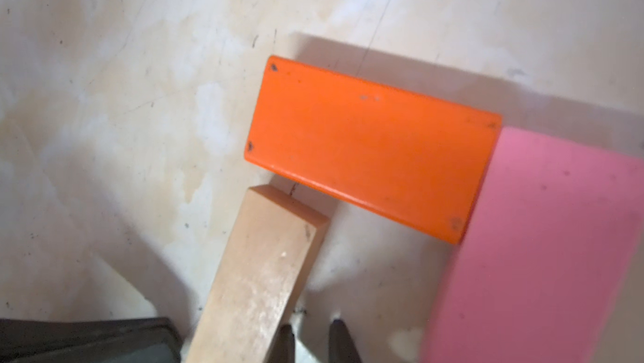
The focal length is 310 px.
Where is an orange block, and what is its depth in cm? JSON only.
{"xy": [391, 148], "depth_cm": 7.5}
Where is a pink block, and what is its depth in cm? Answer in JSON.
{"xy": [565, 201], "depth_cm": 6.3}
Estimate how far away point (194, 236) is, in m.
0.116
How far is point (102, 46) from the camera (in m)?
0.131
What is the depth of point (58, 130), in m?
0.143
